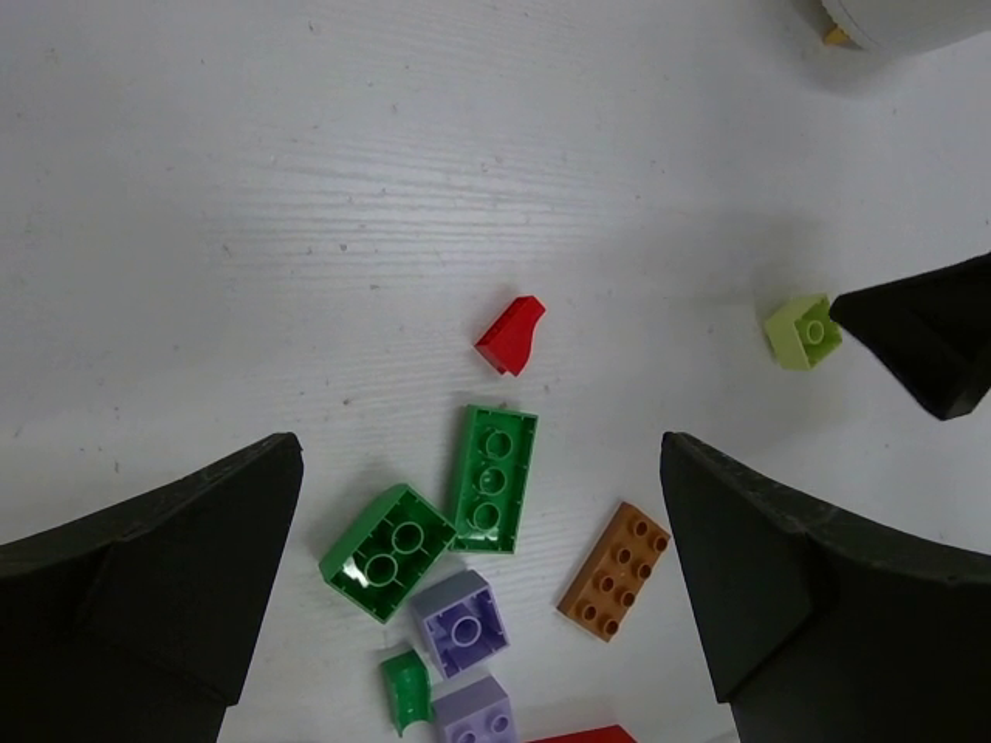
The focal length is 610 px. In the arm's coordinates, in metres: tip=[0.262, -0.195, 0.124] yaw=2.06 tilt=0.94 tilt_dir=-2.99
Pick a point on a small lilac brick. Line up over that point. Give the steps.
Small lilac brick: pixel (456, 612)
Where the gripper would land: (373, 414)
Error right in the picture ≈ 0.031 m
Error up in the picture ≈ -0.083 m
Picture right, in the arm's axes = (cos(yaw), sin(yaw)) = (cos(2.06), sin(2.06)) = (-0.470, 0.883)
Picture up, in the arm's axes = (-sin(yaw), cos(yaw)) = (-0.883, -0.470)
Move = error right * picture right + error up * picture up = 0.031 * (-0.470, 0.883) + (-0.083) * (-0.883, -0.470) = (0.059, 0.066) m
Target = tip + move = (0.262, -0.195) + (0.059, 0.066) = (0.321, -0.129) m
Length of the move = sqrt(0.059^2 + 0.066^2) = 0.089 m
Already lined up (within 0.02 m)? 0.089 >= 0.02, so no
